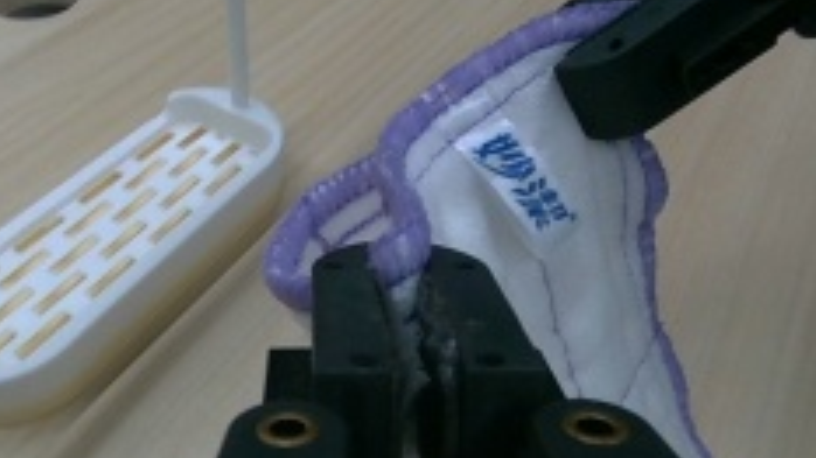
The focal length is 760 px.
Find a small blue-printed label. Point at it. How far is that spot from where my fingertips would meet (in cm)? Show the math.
Where the fingertips would meet: at (397, 302), depth ≈ 11.4 cm
Small blue-printed label: at (509, 166), depth ≈ 13.2 cm
Ahead = object depth − fingertip depth = 13.2 − 11.4 = 1.8 cm
Right of the fingertips ≈ 2.1 cm
Down from the fingertips ≈ -2.3 cm
Distance = √(ahead² + right² + down²) = √(1.8² + 2.1² + (-2.3)²) = 3.6 cm
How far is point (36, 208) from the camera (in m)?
0.283
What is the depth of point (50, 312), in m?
0.253
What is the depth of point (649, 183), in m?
0.158
